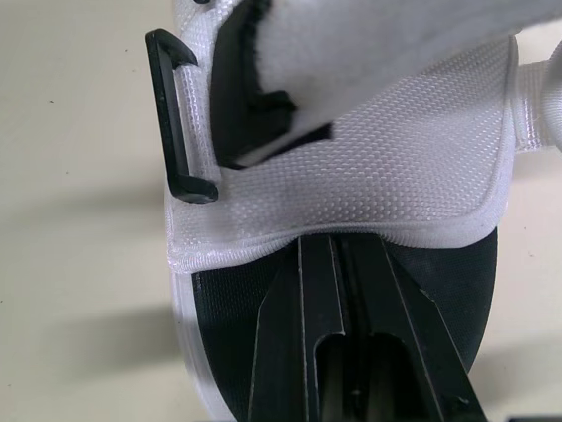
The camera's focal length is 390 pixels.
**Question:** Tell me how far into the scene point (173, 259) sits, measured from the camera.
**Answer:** roughly 9.4 centimetres

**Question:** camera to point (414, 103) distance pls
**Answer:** roughly 9.3 centimetres

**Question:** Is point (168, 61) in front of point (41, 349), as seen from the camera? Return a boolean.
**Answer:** true

